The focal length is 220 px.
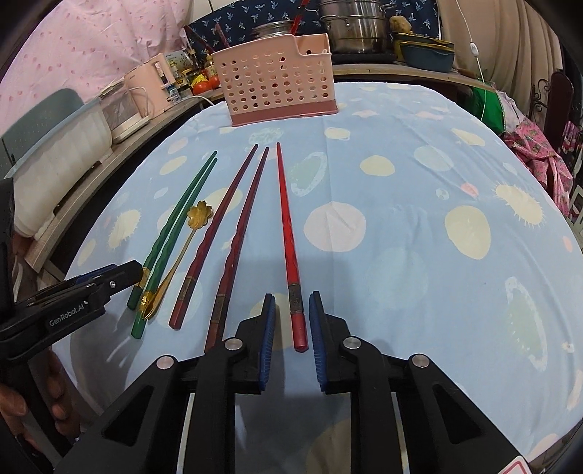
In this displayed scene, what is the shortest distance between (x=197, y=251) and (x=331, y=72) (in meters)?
0.320

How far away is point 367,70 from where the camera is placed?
1.750ft

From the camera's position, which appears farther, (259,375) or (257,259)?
(257,259)

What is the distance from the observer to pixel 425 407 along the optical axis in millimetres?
44

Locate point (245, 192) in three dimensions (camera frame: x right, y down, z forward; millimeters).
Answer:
(-46, -51, 212)

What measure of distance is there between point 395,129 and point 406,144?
0.043 metres

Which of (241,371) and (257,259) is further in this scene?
(257,259)

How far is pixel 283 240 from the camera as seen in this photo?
163 mm

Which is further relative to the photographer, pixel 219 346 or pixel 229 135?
pixel 229 135

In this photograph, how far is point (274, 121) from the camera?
12.57 inches

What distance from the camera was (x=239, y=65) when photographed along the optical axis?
0.261 m

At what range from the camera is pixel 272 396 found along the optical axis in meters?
0.097

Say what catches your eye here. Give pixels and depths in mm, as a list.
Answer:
- bright red chopstick (288, 251): 154 mm
- pink basket (277, 91): 295 mm
- blue tablecloth (419, 226): 147 mm

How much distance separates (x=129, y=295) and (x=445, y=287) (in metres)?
0.244

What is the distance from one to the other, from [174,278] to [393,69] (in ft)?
2.749

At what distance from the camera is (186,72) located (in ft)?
2.868

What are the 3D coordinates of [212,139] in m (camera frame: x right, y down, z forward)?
(-0.135, -0.178, 0.333)

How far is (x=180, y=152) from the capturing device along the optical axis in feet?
1.117
